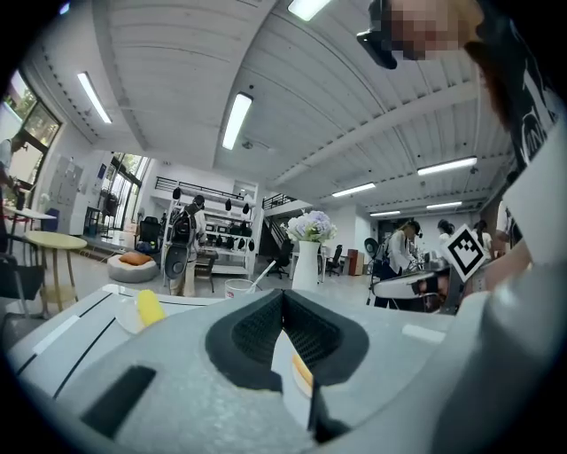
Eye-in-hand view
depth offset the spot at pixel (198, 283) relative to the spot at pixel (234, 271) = -85 centimeters
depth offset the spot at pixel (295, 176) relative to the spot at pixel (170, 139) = 161 centimeters
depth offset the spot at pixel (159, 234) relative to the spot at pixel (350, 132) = 66 centimeters
